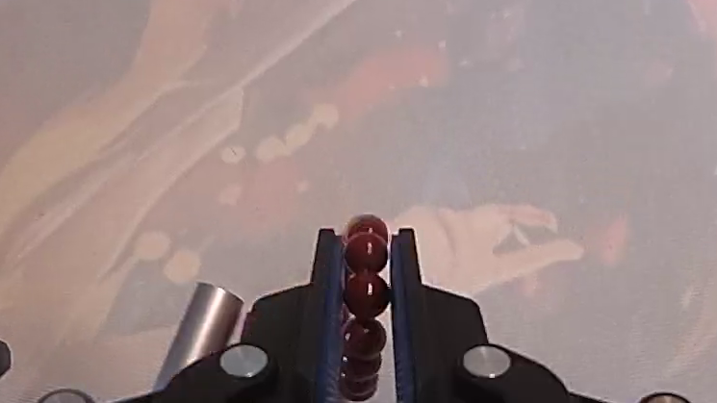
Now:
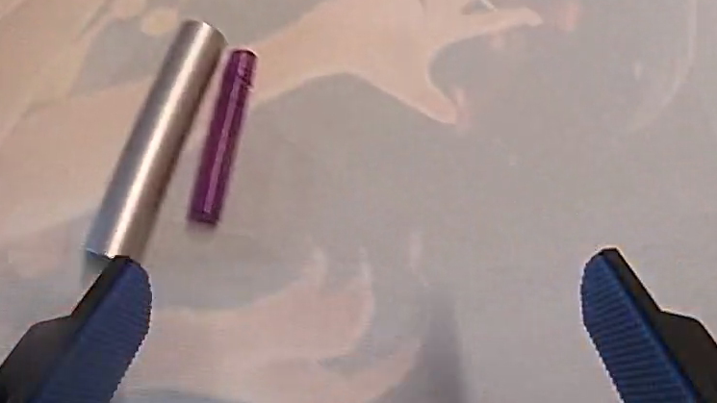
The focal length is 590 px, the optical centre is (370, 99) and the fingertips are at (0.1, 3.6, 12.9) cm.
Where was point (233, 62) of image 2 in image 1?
[255, 310]
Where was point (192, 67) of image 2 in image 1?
[208, 333]
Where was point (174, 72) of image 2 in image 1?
[193, 330]
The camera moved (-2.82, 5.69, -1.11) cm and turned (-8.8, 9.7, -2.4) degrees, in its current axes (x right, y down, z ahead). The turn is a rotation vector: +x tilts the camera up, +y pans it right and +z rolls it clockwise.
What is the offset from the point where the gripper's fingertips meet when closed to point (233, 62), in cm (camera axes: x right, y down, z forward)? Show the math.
Match in image 1: (255, 310)
Lens distortion: too large to triangulate
Depth ≈ 19.2 cm
Right of the camera = (x - centre x) * depth / focal length = (233 - 370) * 19.2 / 590 = -4.5 cm
Down from the camera = (y - centre y) * depth / focal length = (62 - 99) * 19.2 / 590 = -1.2 cm
Offset = (right, down, depth) - fingertips = (-4.5, -1.2, 19.2) - (0.1, 3.6, 12.9) = (-4.6, -4.8, 6.3) cm
Would the fingertips close on that exact spot? no
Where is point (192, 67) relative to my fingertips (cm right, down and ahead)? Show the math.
Match in image 1: (208, 333)
Lens distortion: too large to triangulate
Depth ≈ 18.7 cm
Right of the camera ≈ -5.8 cm
Down from the camera ≈ -1.1 cm
Offset = (right, down, depth) - fingertips = (-5.8, -1.1, 18.7) - (0.1, 3.6, 12.9) = (-5.9, -4.7, 5.8) cm
Would the fingertips close on that exact spot? no
